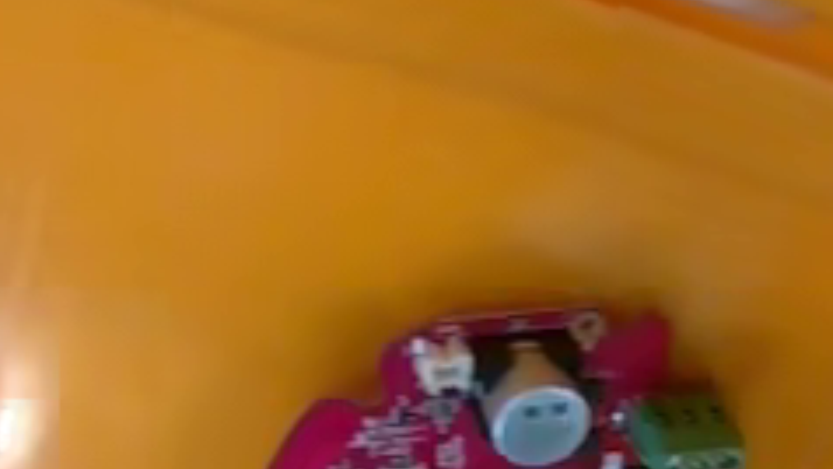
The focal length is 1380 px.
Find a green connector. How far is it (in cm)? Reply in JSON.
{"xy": [677, 439], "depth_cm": 24.0}
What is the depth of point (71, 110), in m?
0.215
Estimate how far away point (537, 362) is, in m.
0.225
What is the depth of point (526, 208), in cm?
23.1
